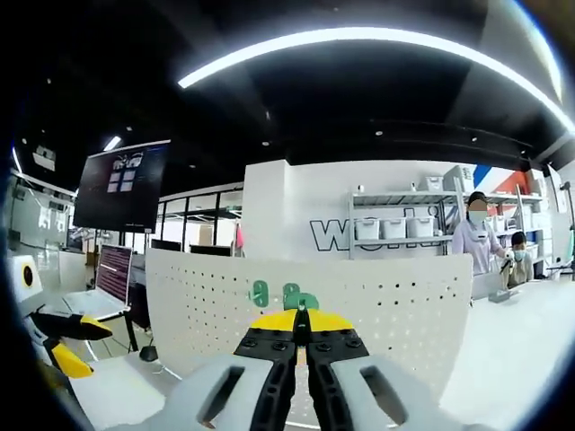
**Let me know the depth of the point at column 260, row 91. Answer in feet. Round it. Digits only.**
6

**how far away is the point at column 269, row 222 from the camera in this shot
Answer in feet. Round it. Digits only.**
9

**Please give distance of the point at column 287, row 207 from the point at column 299, row 95. Answer in feet. Round it. Digits only.**
5

**For this image, determine the depth of the point at column 380, row 127. Answer in feet. Round it. Digits only.**
8

**Give me the depth of the point at column 299, row 95. Answer in feet. Round it. Digits only.**
6

